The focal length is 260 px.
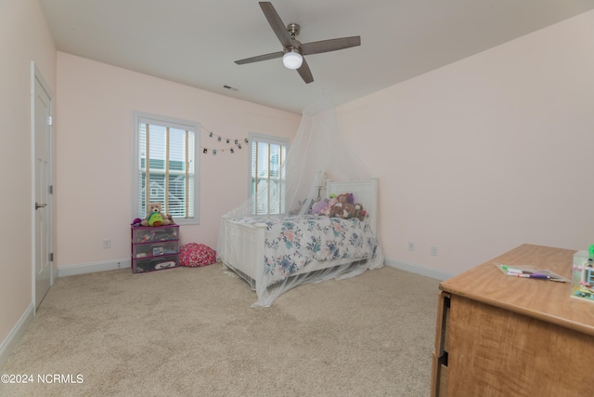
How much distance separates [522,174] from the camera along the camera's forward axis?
2.55 m

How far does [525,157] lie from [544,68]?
2.70ft

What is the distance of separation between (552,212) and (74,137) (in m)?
5.06

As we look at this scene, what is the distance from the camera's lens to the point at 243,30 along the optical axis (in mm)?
2463

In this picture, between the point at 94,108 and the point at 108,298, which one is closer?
the point at 108,298

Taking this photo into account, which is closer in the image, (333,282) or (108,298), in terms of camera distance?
(108,298)

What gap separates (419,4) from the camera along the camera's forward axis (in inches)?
82.2

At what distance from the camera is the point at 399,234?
11.8ft

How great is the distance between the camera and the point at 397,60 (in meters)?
2.99

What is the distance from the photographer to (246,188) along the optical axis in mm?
4336

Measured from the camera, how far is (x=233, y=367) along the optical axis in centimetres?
152

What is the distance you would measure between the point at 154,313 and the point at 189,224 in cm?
178

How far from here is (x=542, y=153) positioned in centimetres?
244

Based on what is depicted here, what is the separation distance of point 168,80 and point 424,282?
423cm

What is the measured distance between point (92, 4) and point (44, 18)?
593mm

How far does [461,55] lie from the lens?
2.86m

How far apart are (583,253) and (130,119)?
4.24m

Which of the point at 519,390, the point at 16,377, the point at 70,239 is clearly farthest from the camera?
the point at 70,239

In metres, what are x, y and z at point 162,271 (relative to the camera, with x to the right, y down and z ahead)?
(-1.69, 0.92, 3.27)

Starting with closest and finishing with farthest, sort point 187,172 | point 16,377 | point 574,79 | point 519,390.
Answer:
point 519,390 < point 16,377 < point 574,79 < point 187,172

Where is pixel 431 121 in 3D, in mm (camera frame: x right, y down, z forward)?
(1684, -968, 3262)

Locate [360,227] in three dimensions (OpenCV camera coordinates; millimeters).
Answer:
(837, 379, 3418)

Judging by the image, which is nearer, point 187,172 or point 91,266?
point 91,266
